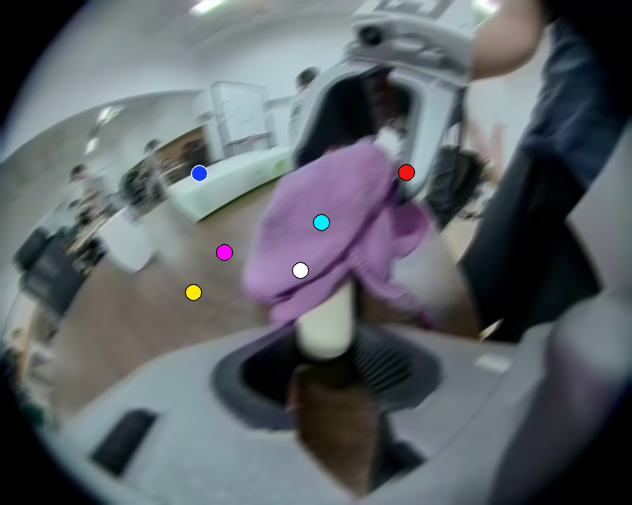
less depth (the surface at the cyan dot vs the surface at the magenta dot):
The surface at the cyan dot
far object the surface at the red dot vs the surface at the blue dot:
The surface at the blue dot
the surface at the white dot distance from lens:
3.6 inches
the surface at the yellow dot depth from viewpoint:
5.4 inches
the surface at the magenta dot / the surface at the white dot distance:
5.7 inches
